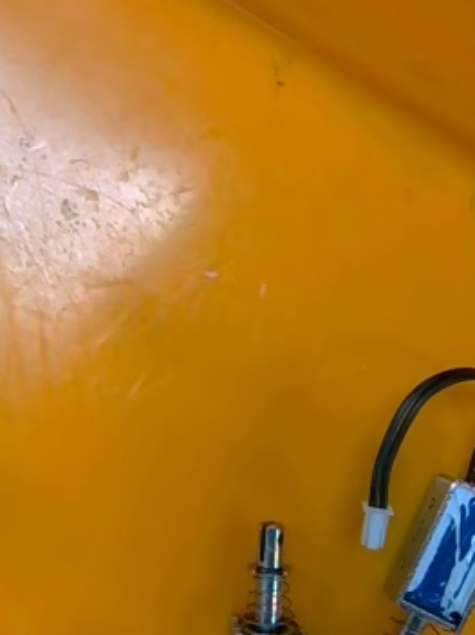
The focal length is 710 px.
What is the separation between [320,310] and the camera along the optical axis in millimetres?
163

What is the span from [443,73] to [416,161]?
0.02 metres

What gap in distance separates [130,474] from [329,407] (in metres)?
0.05

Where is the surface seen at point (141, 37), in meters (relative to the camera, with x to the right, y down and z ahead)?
(-0.021, -0.062, 0.162)

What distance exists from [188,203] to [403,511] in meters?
0.09

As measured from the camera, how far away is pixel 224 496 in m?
0.16

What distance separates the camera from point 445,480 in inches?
6.21

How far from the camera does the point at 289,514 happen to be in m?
0.16

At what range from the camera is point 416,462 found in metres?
0.16

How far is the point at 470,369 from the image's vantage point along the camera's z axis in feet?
0.51

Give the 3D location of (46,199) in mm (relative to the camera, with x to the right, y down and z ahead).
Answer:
(-42, -26, 157)

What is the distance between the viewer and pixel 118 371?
0.16 m

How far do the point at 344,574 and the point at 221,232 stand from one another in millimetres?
83

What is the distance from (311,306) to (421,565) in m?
0.06

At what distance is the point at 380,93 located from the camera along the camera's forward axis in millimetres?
165

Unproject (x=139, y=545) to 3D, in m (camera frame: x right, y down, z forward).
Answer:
(-0.022, 0.051, 0.155)

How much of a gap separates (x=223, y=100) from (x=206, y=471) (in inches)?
3.27

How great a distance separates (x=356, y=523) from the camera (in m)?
0.16
